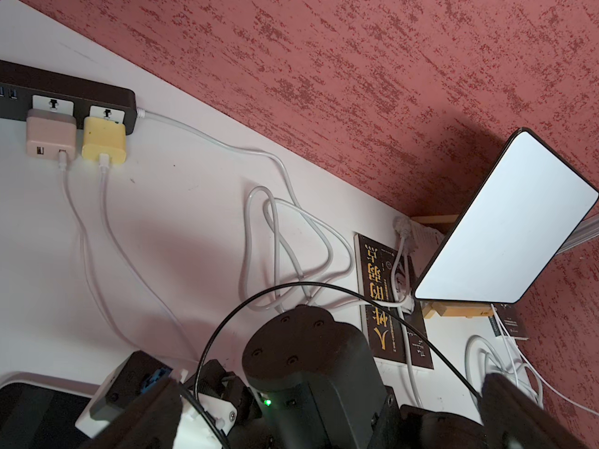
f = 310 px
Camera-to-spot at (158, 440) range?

3in.

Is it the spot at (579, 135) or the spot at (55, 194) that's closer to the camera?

The spot at (55, 194).

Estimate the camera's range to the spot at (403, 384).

19in.

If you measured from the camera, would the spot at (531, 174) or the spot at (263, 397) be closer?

The spot at (263, 397).

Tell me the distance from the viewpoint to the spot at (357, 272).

22in.

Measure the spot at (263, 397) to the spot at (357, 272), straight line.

16in.

